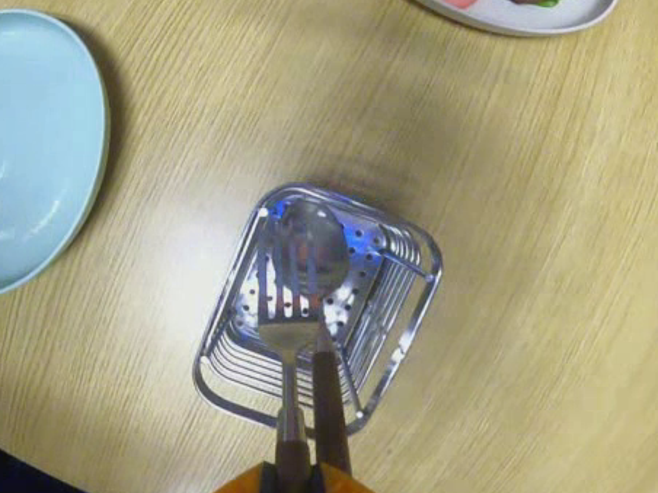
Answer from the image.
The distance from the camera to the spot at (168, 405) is 27.0 centimeters.
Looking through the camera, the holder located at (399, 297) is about 26.2 centimeters away.
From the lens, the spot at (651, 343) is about 28.3 centimeters away.
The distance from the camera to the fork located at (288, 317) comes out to 19.3 centimeters.
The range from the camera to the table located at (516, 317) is 27.7 centimeters.
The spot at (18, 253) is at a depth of 24.8 centimeters.
